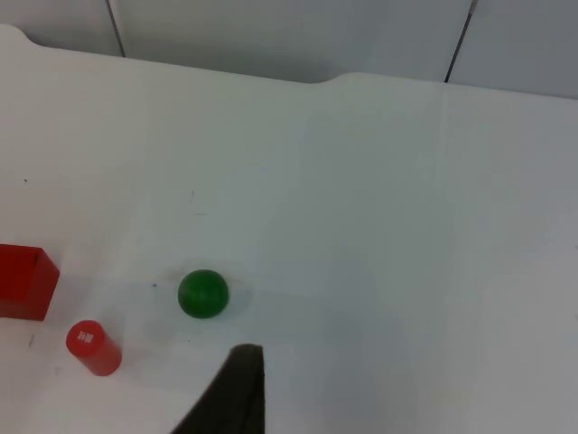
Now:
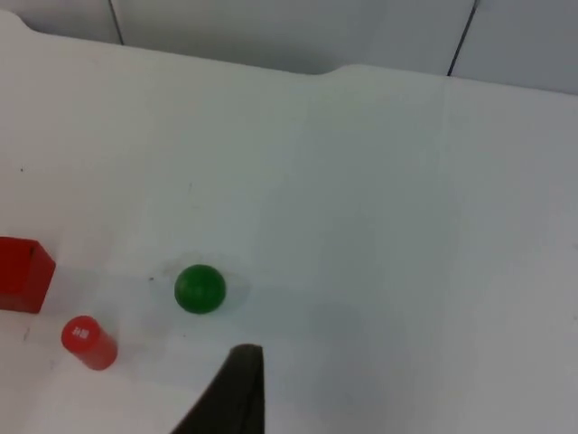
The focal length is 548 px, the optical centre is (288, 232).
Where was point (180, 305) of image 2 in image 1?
[183, 310]
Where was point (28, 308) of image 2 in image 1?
[31, 316]
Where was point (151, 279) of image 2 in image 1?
[154, 286]
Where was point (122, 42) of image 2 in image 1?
[123, 54]
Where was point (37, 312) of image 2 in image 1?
[41, 319]
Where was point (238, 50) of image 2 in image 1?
[238, 60]
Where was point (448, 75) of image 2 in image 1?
[445, 82]
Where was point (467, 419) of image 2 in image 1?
[472, 420]
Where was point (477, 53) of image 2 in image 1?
[473, 60]
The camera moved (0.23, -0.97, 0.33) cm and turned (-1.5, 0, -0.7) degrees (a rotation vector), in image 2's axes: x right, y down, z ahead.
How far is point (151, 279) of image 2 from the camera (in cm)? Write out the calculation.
Same point in image 1: (154, 286)
Lens distortion: small
Corrected for the turn = (154, 286) rotated by (1.5, 0, 0.7) degrees = (154, 270)
Disparity in y = 270 - 279 = -9 px, too small to triangulate
Estimated depth: about 51.4 cm
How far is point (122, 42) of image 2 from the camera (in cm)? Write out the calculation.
Same point in image 1: (123, 54)
Lens distortion: small
Corrected for the turn = (123, 54) rotated by (1.5, 0, 0.7) degrees = (124, 36)
Disparity in y = 36 - 42 = -6 px, too small to triangulate
Estimated depth: about 69.8 cm
